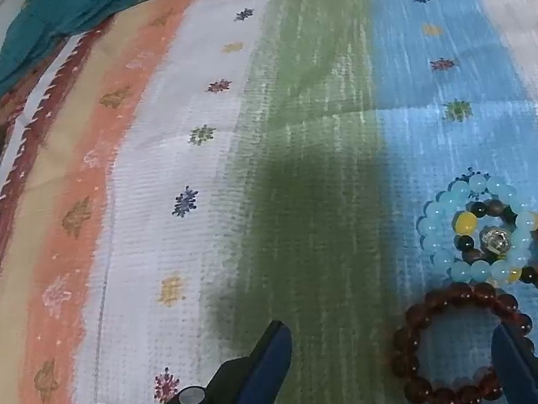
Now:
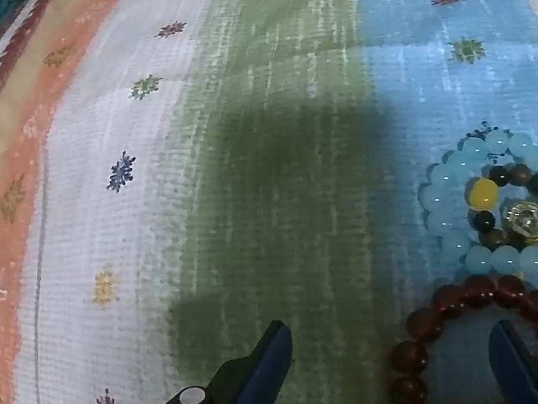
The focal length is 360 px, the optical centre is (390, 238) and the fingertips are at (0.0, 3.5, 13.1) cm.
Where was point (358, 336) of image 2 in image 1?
[370, 324]
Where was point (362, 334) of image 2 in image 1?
[372, 323]
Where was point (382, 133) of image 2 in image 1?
[391, 179]
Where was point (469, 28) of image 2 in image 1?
[461, 91]
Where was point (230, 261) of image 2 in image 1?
[277, 270]
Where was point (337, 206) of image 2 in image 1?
[356, 233]
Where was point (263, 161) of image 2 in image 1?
[302, 199]
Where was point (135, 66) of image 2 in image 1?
[191, 117]
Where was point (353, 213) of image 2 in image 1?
[368, 237]
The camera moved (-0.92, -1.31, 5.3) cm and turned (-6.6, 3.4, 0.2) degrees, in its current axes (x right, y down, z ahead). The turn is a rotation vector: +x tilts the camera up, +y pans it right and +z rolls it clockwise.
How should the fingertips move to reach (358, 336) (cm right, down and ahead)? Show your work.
Match in image 1: (370, 324)
Lens distortion: small
Without the rotation = (370, 324) rotated by (6.6, -3.4, -0.2) degrees = (349, 282)
Parallax in y = 282 − 336 = -54 px
Pixels from centre = 282 − 238 = 44 px
Depth = (focal length × move down − pixels from centre × move ahead) / parallax = (360 × (-1.31) − 44 × 5.3) / (-54) = (-471.6 − 233.2) / (-54) = -704.8 / (-54) = 13.1 cm
Right of the camera = (x − centre x) × depth / focal length = (358 − 390) × 13.1 / 360 = -1.2 cm
Down from the camera = (y − centre y) × depth / focal length = (336 − 238) × 13.1 / 360 = 3.6 cm
From the fingertips = (right, down, depth) − fingertips = (-1.2, 3.6, 13.1) − (0.0, 3.5, 13.1) = (-1.2, 0.1, 0.0) cm
Is that point where the fingertips would close? yes
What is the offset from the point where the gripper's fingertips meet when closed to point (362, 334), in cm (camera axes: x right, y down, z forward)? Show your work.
Match in image 1: (372, 323)
Lens distortion: small
Without the rotation = (372, 323) rotated by (6.6, -3.4, -0.2) degrees = (351, 281)
Parallax in y = 281 − 334 = -53 px
Pixels from centre = 281 − 238 = 43 px
Depth = (focal length × move down − pixels from centre × move ahead) / parallax = (360 × (-1.31) − 43 × 5.3) / (-53) = (-471.6 − 227.9) / (-53) = -699.5 / (-53) = 13.2 cm
Right of the camera = (x − centre x) × depth / focal length = (362 − 390) × 13.2 / 360 = -1.0 cm
Down from the camera = (y − centre y) × depth / focal length = (334 − 238) × 13.2 / 360 = 3.5 cm
From the fingertips = (right, down, depth) − fingertips = (-1.0, 3.5, 13.2) − (0.0, 3.5, 13.1) = (-1.0, 0.0, 0.1) cm
Is that point where the fingertips would close? yes
